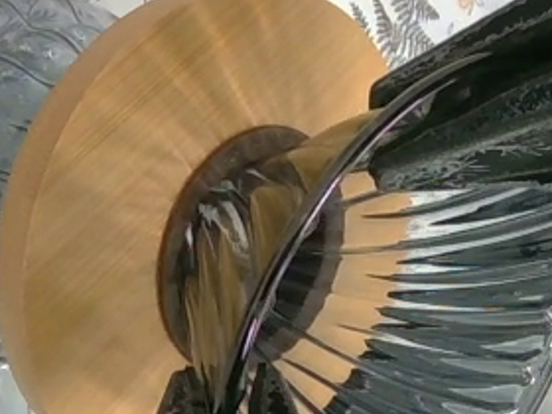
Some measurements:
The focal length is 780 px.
Is pixel x=265, y=28 less than 32 centimeters from the camera? Return a boolean.
=> True
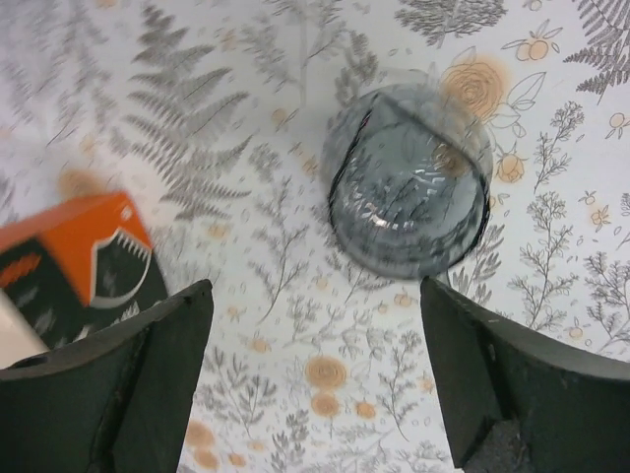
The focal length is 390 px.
Is pixel x=414, y=82 less than 10 centimeters from the camera? Return a boolean.
=> False
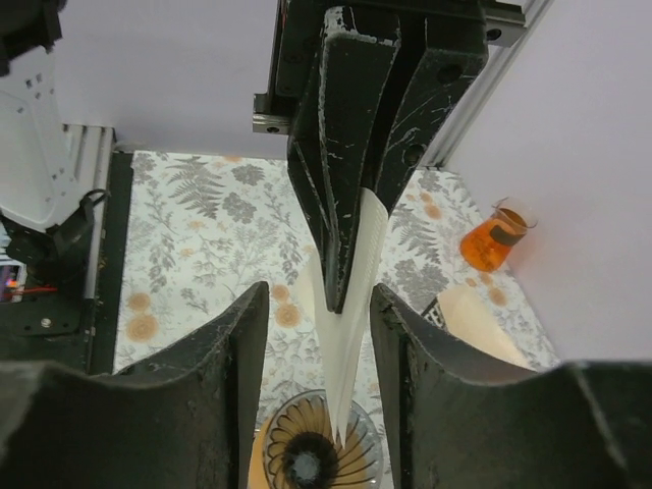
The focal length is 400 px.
Is pixel x=522, y=178 less than 200 centimeters from the camera? Return a boolean.
=> True
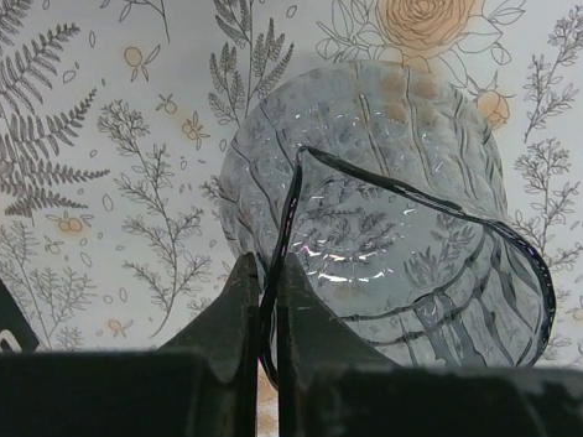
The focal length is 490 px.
Is pixel x=0, y=164 less than 10 centimeters from the camera? Return a boolean.
=> False
